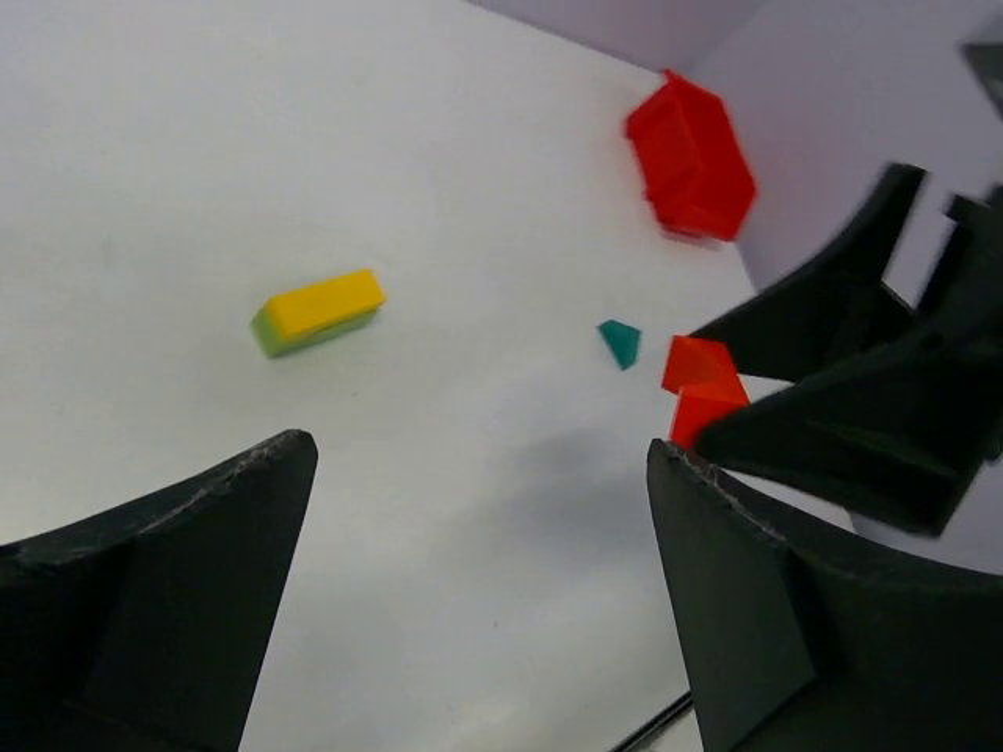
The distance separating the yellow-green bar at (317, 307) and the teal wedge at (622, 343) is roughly 0.311 m.
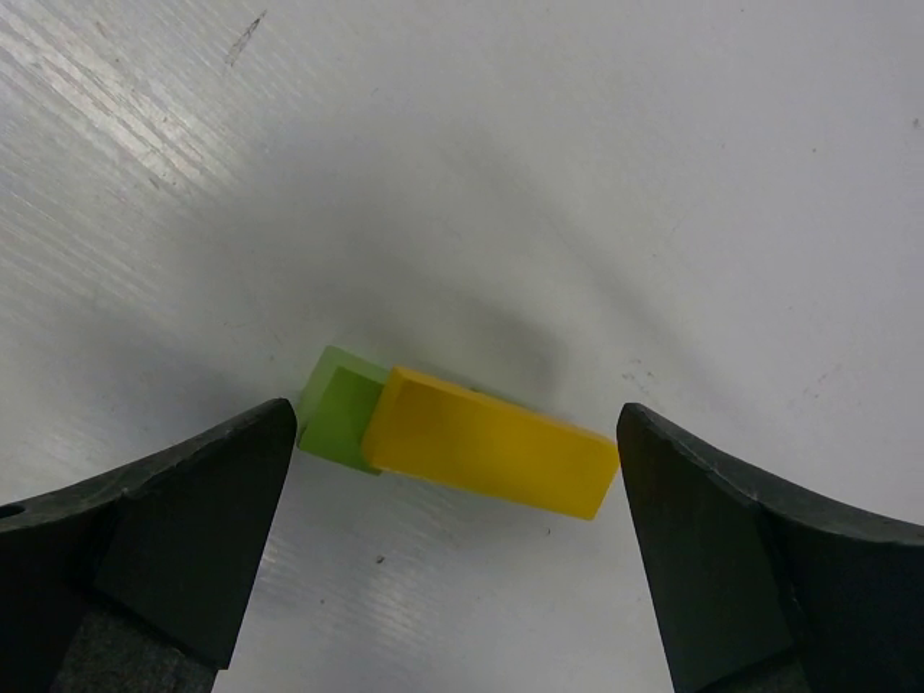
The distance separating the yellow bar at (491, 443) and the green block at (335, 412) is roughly 0.043 m.
